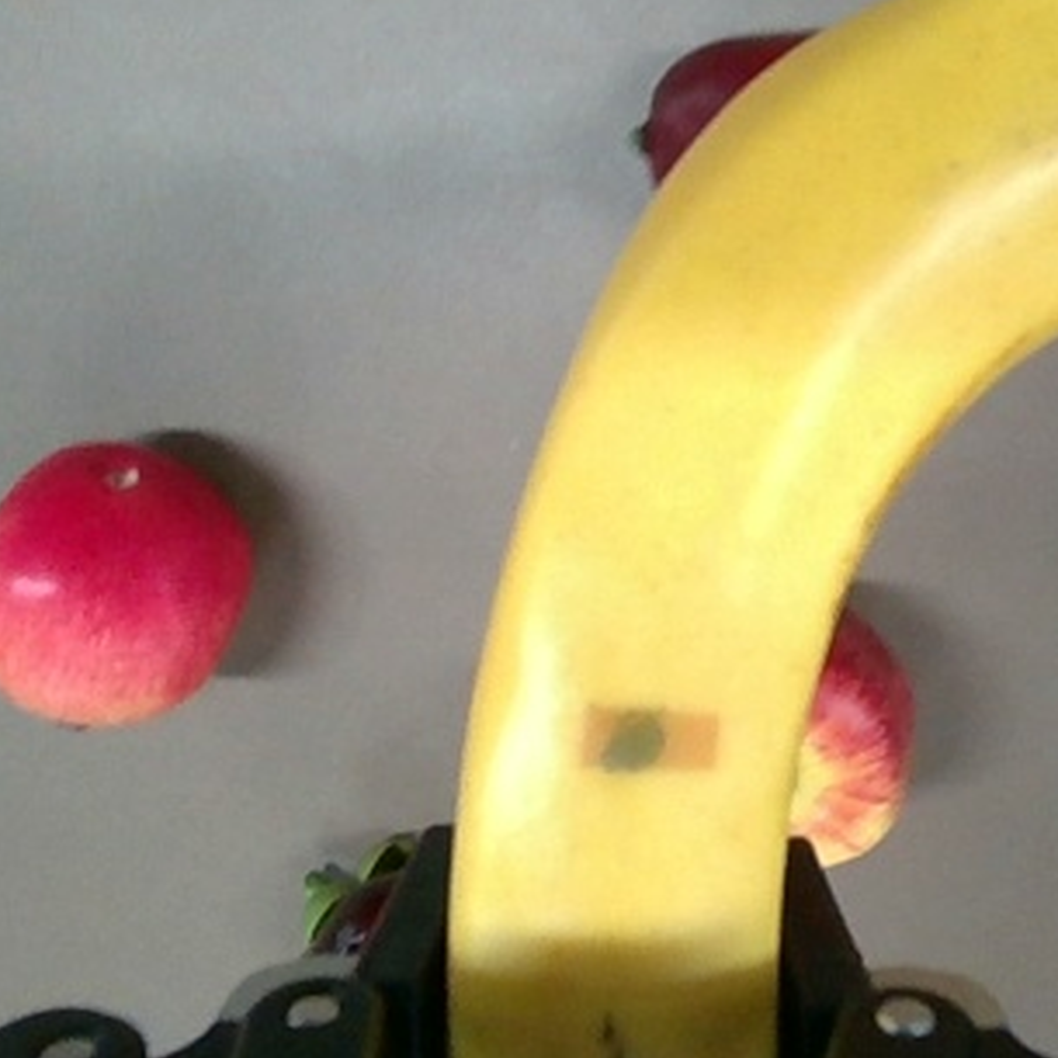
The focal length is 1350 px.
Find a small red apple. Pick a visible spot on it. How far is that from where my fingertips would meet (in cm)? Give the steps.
Where the fingertips would meet: at (620, 949), depth ≈ 16.4 cm
Small red apple: at (112, 567), depth ≈ 36.1 cm
Forward = object depth - fingertip depth = 36.1 - 16.4 = 19.7 cm
Right of the fingertips ≈ -14.9 cm
Down from the fingertips ≈ -2.8 cm
Distance = sqrt(forward^2 + right^2 + down^2) = sqrt(19.7^2 + (-14.9)^2 + (-2.8)^2) = 24.9 cm
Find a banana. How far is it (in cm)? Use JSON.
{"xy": [983, 157], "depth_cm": 12.0}
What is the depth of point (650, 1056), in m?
0.125
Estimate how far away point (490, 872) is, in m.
0.126
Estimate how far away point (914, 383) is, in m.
0.124
